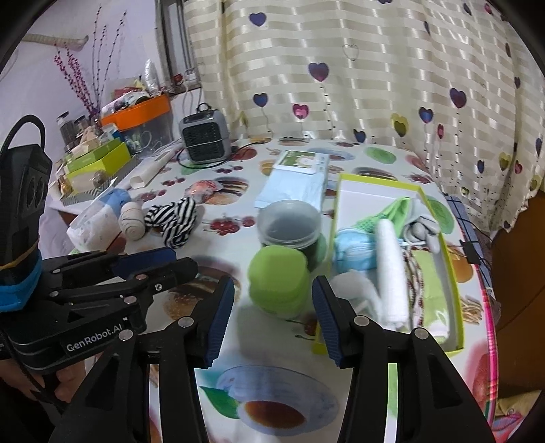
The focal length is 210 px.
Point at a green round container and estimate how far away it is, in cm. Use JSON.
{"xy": [277, 278], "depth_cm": 16.7}
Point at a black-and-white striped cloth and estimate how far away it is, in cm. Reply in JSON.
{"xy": [173, 218], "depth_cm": 31.4}
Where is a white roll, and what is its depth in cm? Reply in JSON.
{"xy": [392, 268], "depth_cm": 16.0}
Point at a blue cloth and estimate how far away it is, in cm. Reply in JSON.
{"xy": [354, 249], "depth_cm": 21.1}
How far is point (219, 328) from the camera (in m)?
0.083
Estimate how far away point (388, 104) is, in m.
0.468
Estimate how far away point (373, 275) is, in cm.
21.3
